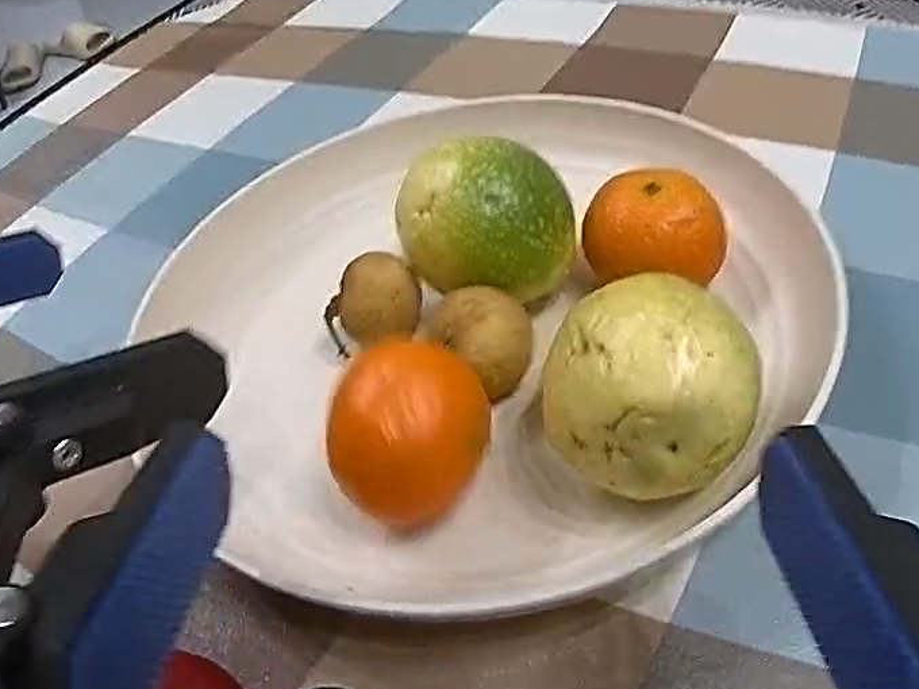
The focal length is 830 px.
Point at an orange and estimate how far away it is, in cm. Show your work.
Location: (406, 418)
Edge pixels: (360, 506), (452, 352)
Apparent size = sqrt((452 - 360)^2 + (506 - 352)^2) = 179 px
Physical size ≈ 4.0 cm
Distance from the camera = focal length * physical size / apparent size = 830 * 4.0 / 179 = 18.5 cm
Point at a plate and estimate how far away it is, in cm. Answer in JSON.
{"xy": [534, 541], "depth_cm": 17.9}
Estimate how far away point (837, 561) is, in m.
0.081
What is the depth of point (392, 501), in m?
0.170
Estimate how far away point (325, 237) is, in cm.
28.2
